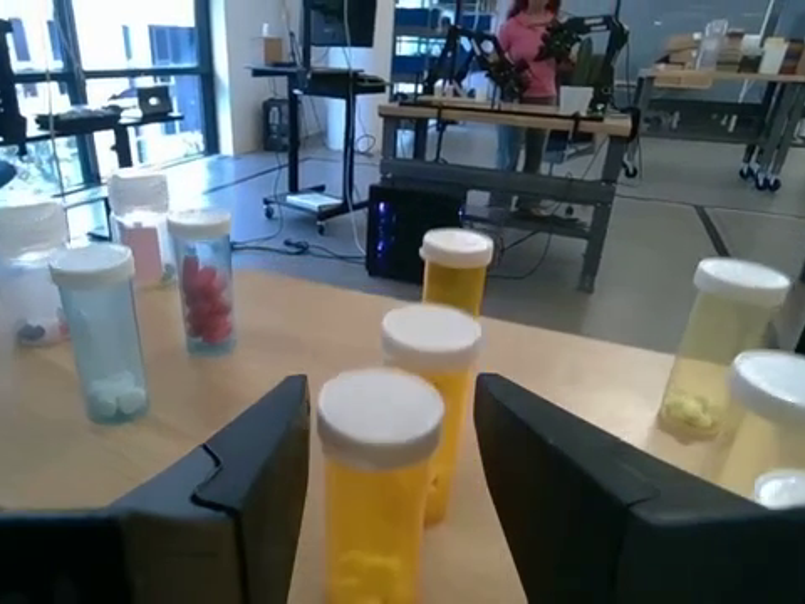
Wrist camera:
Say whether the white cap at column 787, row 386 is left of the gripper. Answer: no
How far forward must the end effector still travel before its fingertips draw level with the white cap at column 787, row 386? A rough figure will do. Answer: 1 centimetre forward.
